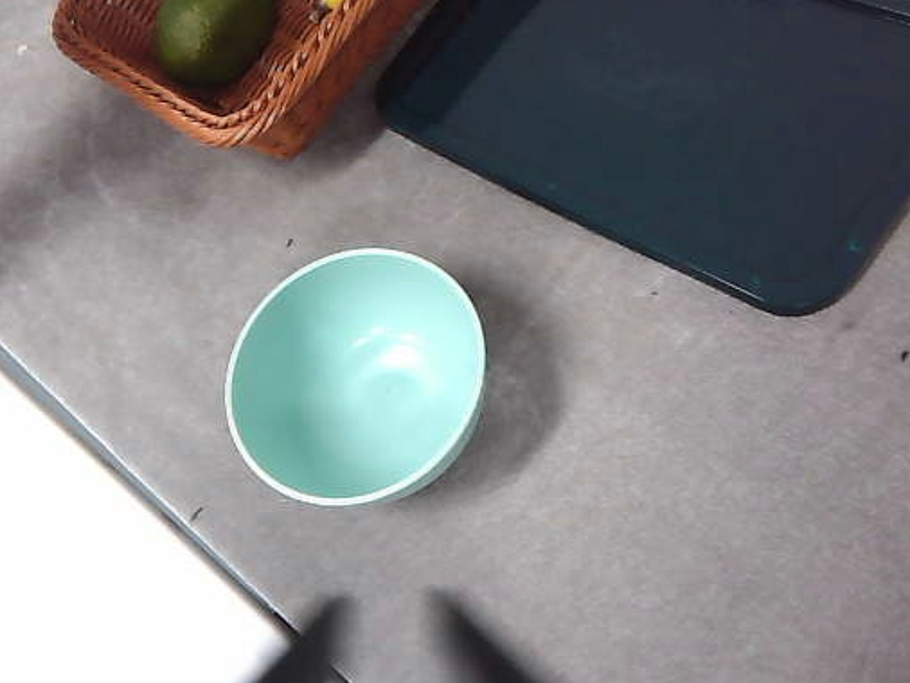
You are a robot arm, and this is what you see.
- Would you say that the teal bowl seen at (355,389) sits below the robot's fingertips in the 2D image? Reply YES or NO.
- NO.
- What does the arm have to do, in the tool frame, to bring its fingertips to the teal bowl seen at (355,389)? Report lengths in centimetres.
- Move 1.6 centimetres to the left, 5.7 centimetres down and 27.7 centimetres forward.
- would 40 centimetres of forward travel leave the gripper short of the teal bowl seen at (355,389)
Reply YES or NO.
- NO
